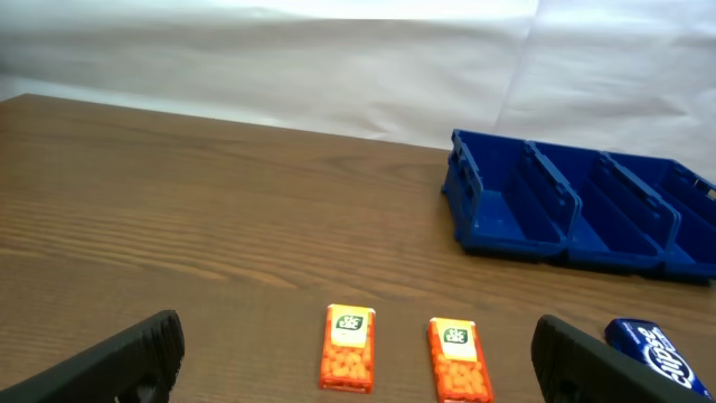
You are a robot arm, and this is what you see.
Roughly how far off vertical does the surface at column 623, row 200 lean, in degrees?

2°.

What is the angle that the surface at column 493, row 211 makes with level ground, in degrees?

2°.

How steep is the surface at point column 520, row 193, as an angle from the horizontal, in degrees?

86°.

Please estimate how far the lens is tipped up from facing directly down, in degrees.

57°.

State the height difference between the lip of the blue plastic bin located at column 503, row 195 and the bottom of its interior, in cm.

7.9cm.

